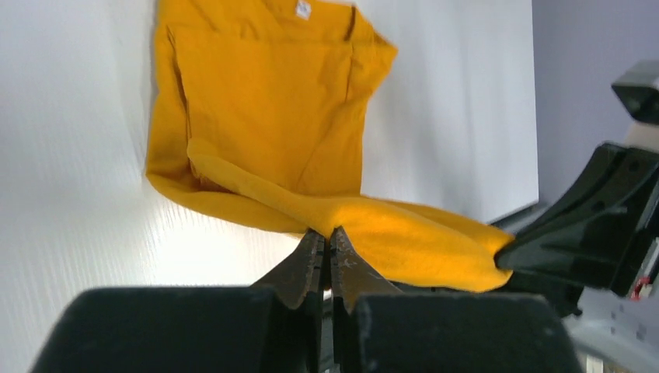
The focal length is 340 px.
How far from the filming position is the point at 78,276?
0.820 feet

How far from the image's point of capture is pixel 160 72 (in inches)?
10.63

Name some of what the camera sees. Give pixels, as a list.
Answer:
- small white neck label (304, 9)

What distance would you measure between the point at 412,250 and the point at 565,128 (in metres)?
0.66

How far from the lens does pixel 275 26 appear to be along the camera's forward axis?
0.33 metres

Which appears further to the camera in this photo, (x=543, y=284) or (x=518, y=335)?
(x=543, y=284)

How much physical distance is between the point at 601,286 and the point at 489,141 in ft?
1.18

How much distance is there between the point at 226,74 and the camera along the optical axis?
0.30 m

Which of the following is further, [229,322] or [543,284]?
[543,284]

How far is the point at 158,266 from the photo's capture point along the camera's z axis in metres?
0.28

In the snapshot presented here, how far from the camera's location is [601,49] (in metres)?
0.59

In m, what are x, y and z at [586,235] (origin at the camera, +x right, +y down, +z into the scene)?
(0.186, 0.033, 0.240)

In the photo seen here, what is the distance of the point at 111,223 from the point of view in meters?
0.26

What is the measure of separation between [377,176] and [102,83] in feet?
0.96

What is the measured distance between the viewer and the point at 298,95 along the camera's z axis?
0.35 metres

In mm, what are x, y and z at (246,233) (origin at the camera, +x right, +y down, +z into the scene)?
(-82, 42, 325)

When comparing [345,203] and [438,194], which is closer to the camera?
[345,203]

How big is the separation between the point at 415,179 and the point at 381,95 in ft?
0.40
